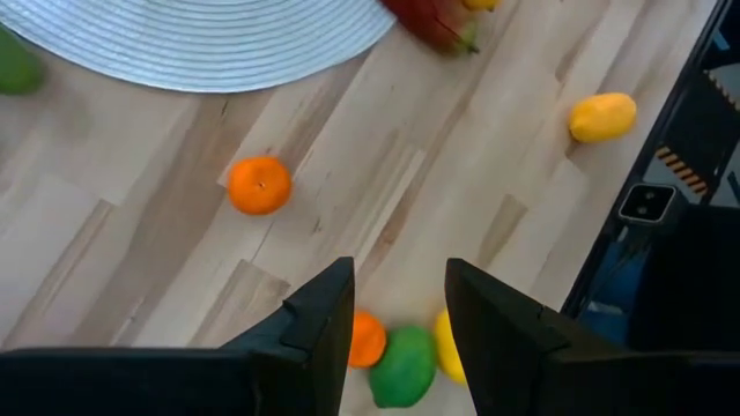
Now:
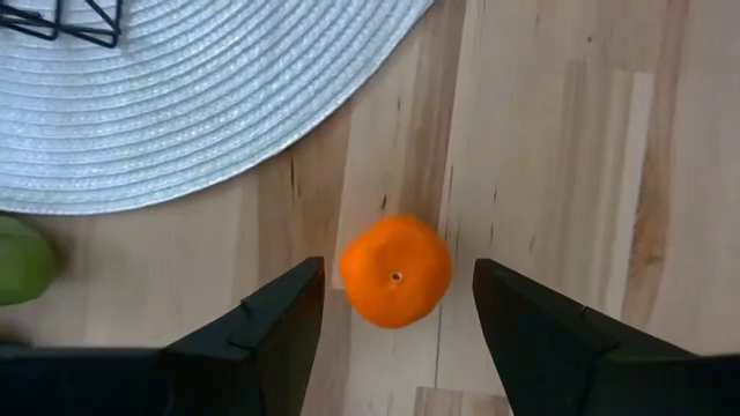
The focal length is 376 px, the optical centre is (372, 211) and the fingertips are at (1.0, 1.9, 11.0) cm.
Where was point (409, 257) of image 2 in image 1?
[272, 179]
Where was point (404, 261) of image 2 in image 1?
[269, 180]
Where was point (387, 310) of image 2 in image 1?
[247, 201]
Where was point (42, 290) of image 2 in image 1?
[20, 92]
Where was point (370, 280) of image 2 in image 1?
[246, 180]
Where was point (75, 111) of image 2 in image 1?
out of view
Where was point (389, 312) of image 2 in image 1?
[247, 202]
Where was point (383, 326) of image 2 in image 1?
[239, 209]
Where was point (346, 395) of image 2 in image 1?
[196, 247]
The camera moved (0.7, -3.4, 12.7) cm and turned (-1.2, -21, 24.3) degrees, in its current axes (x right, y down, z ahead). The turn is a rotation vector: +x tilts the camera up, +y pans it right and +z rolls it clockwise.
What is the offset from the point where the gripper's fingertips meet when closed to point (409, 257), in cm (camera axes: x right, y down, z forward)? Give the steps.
Match in image 1: (272, 179)
Lens distortion: small
With the camera's turn undone = (272, 179) rotated by (1.2, 21, -24.3) degrees = (402, 187)
Disparity in y = 187 - 257 = -70 px
Pixels from centre = 187 - 211 = -24 px
Depth = (focal length * move down - pixels from centre * move ahead) / disparity = (376 * (-3.4) - (-24) * 12.7) / (-70) = (-1278.4 - (-304.8)) / (-70) = -973.6 / (-70) = 13.9 cm
Right of the camera = (x - centre x) * depth / focal length = (409 - 372) * 13.9 / 376 = 1.4 cm
Down from the camera = (y - centre y) * depth / focal length = (257 - 211) * 13.9 / 376 = 1.7 cm
Offset = (right, down, depth) - fingertips = (1.4, 1.7, 13.9) - (1.0, 1.9, 11.0) = (0.4, -0.2, 2.9) cm
Between the fingers? no
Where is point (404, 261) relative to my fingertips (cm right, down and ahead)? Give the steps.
Match in image 1: (269, 180)
Lens distortion: small
With the camera's turn undone = (269, 180) rotated by (1.2, 21, -24.3) degrees = (400, 189)
Disparity in y = 189 - 261 = -72 px
Pixels from centre = 189 - 211 = -22 px
Depth = (focal length * move down - pixels from centre * move ahead) / disparity = (376 * (-3.4) - (-22) * 12.7) / (-72) = (-1278.4 - (-279.4)) / (-72) = -999 / (-72) = 13.9 cm
Right of the camera = (x - centre x) * depth / focal length = (404 - 372) * 13.9 / 376 = 1.2 cm
Down from the camera = (y - centre y) * depth / focal length = (261 - 211) * 13.9 / 376 = 1.8 cm
Offset = (right, down, depth) - fingertips = (1.2, 1.8, 13.9) - (1.0, 1.9, 11.0) = (0.2, -0.1, 2.9) cm
Between the fingers? no
